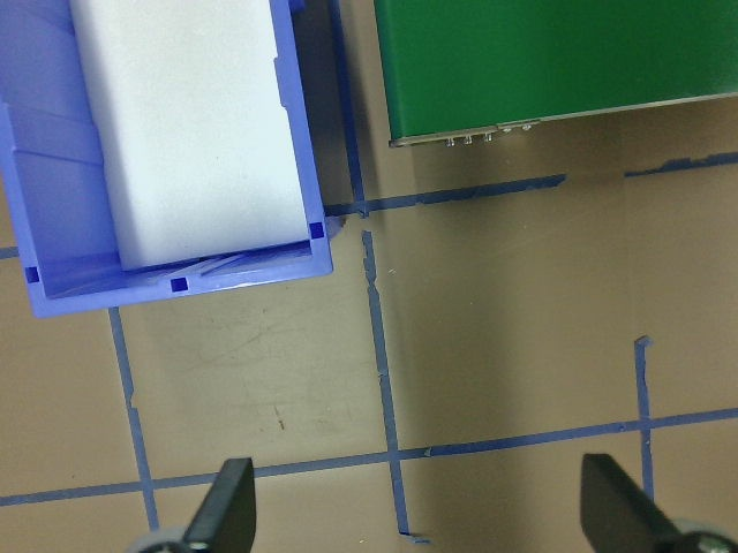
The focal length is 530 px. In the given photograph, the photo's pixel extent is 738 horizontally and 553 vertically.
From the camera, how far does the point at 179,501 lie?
515 mm

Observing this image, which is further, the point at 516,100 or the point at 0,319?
the point at 0,319

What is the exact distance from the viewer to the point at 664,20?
1.218ft

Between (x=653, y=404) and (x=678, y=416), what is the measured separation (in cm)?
2.7

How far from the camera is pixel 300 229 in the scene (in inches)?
17.65

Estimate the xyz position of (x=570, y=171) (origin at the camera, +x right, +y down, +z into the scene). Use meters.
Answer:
(0.169, -0.091, 0.459)

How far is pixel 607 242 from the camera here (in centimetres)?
46.8

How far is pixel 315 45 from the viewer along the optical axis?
0.45 m

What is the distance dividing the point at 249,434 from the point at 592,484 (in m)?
0.42

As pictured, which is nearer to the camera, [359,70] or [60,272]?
[60,272]

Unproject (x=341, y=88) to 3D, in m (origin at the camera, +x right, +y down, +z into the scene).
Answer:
(-0.027, -0.160, 0.453)

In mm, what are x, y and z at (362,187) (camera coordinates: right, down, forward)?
(-10, -78, 465)

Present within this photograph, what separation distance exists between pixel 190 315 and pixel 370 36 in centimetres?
29.0

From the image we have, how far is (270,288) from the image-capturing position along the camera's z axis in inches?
18.91

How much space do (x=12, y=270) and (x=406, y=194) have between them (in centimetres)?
36.3

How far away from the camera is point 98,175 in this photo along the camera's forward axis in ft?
1.42

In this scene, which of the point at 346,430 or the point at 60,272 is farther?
the point at 346,430

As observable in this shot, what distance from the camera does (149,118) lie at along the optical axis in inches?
17.22

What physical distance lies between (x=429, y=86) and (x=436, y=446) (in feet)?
1.05

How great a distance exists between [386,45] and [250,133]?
0.13 m

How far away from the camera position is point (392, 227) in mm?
470
